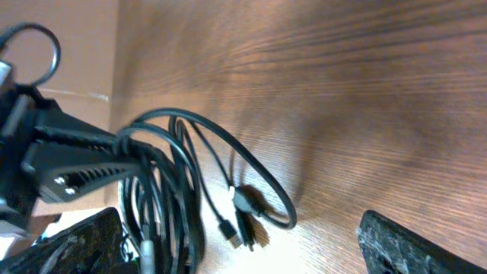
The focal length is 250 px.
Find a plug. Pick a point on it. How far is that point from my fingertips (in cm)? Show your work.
Where the fingertips would meet: at (241, 226), depth ≈ 9.5 cm
Plug: at (225, 227), depth ≈ 28.9 cm
Forward = object depth - fingertip depth = 28.9 - 9.5 = 19.4 cm
Right of the fingertips ≈ -1.8 cm
Down from the fingertips ≈ 7.2 cm
Distance = √(forward² + right² + down²) = √(19.4² + (-1.8)² + 7.2²) = 20.8 cm
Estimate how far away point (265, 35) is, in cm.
26.6
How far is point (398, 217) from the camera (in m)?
0.157
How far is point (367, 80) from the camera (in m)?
0.177
